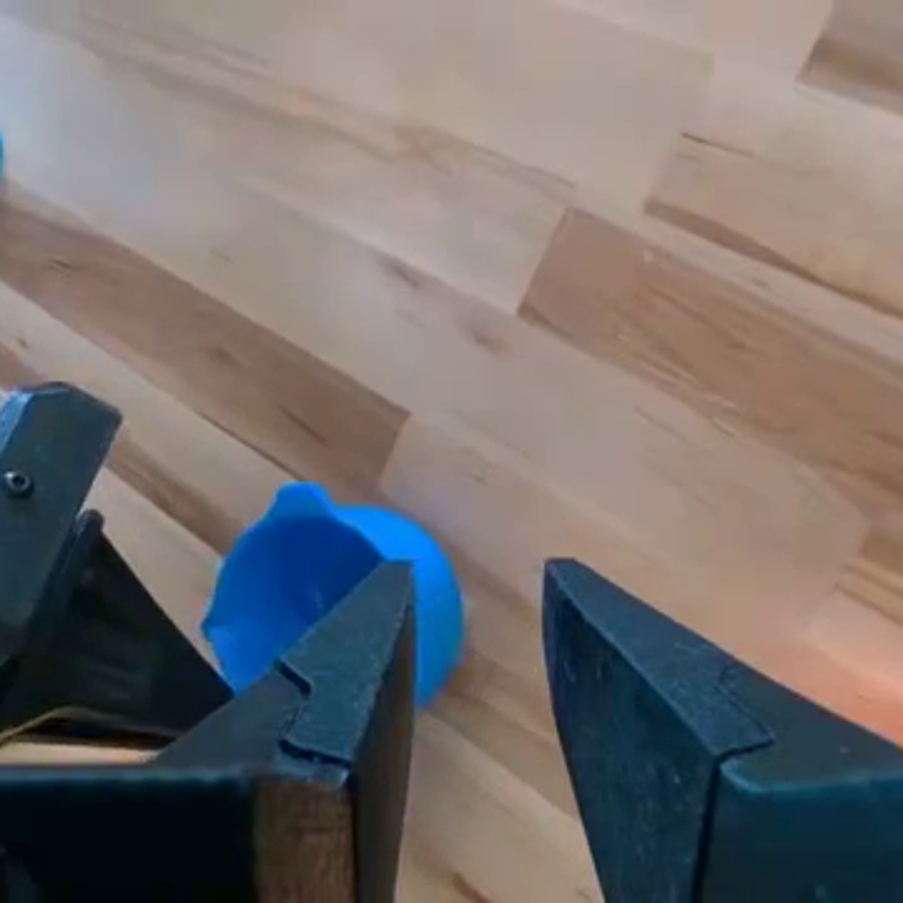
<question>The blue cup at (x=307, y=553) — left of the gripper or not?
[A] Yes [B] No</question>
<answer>A</answer>
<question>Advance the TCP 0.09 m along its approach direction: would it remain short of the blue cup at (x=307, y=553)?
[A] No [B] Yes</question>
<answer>B</answer>
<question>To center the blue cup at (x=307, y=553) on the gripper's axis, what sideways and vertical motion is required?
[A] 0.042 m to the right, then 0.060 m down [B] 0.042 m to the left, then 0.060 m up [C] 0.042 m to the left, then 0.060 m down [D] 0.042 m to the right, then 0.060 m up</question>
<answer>C</answer>
